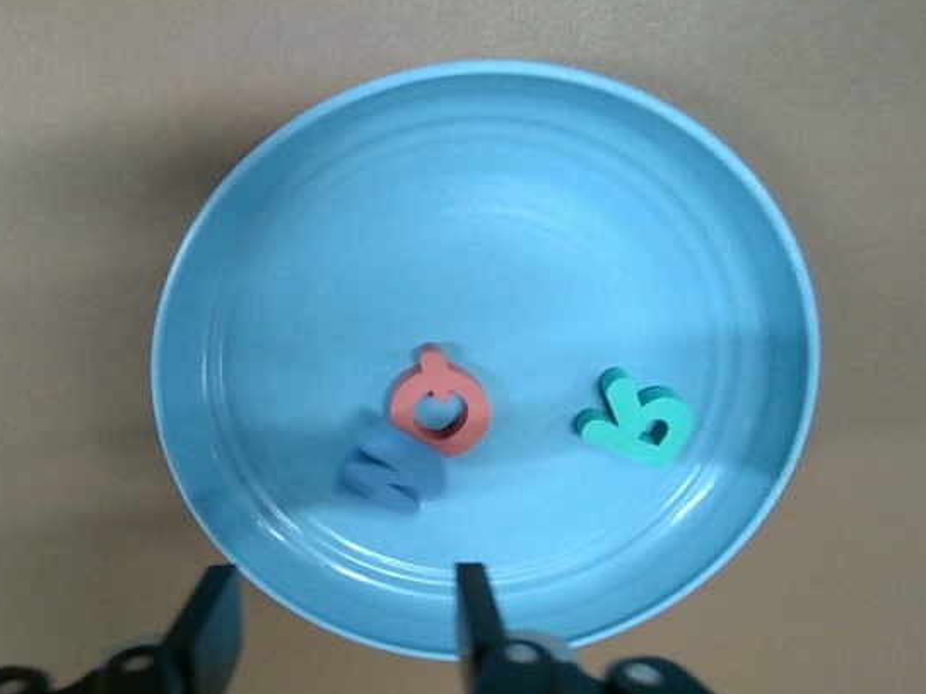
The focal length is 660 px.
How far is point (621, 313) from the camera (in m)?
0.205
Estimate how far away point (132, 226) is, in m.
0.207
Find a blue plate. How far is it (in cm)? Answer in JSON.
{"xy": [532, 219], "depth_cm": 19.6}
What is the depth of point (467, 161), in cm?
18.8
